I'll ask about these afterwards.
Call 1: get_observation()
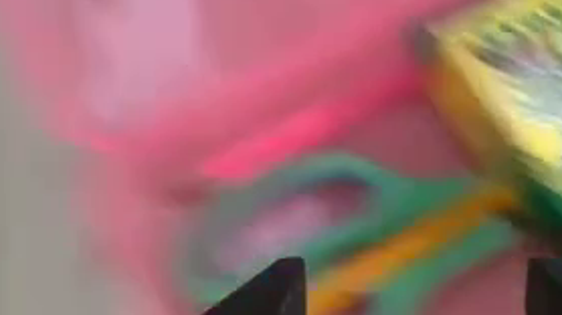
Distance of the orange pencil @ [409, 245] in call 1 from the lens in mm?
197 mm or so.
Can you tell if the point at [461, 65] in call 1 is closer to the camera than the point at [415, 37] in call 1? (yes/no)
yes
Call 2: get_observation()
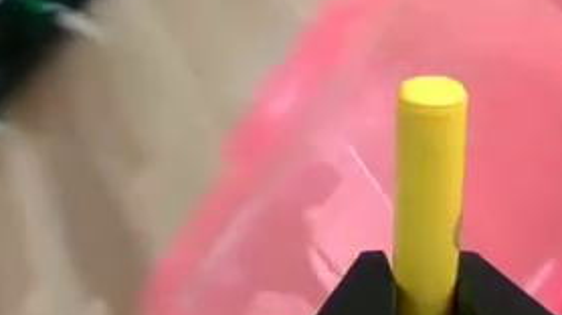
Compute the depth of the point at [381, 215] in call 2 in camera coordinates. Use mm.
269 mm, roughly.
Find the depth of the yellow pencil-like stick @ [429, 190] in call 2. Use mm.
Its depth is about 86 mm.
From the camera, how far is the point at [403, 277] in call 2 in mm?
Its depth is about 91 mm.
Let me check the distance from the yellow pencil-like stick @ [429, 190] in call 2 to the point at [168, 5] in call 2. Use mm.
They're about 359 mm apart.
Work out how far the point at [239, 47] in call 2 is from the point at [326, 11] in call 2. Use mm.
About 56 mm.
